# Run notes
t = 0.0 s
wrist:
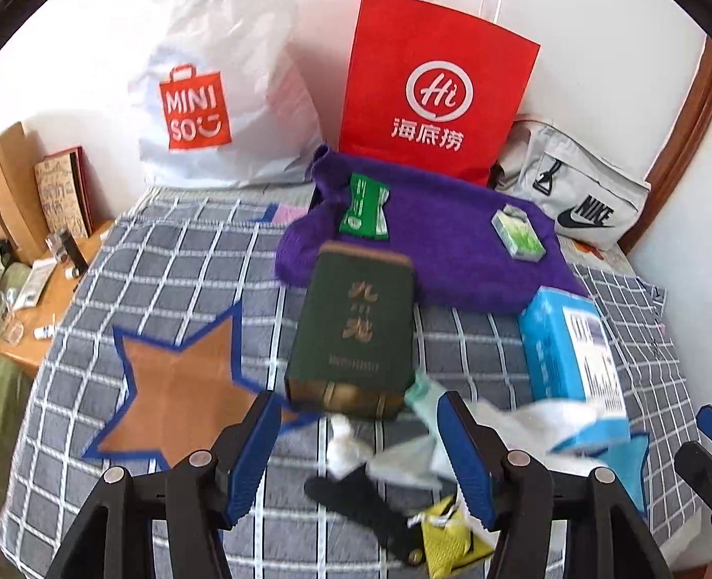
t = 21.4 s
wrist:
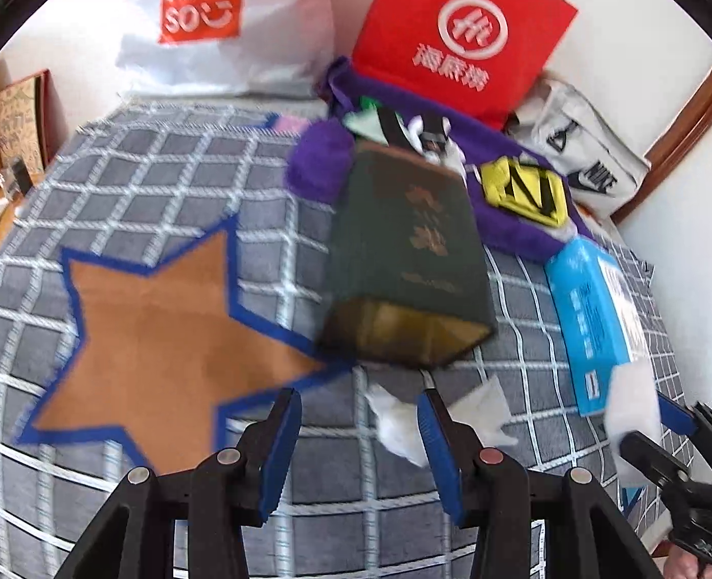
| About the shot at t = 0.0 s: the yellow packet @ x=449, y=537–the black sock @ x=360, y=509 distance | 63 millimetres |
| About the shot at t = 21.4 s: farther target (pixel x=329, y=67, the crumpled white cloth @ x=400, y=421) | Pixel x=329, y=67 |
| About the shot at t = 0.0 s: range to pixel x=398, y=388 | 181 millimetres |
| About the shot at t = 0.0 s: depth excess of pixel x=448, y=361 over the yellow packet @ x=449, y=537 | 122 millimetres |
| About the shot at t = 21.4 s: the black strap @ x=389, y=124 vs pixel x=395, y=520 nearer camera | Pixel x=395, y=520 |
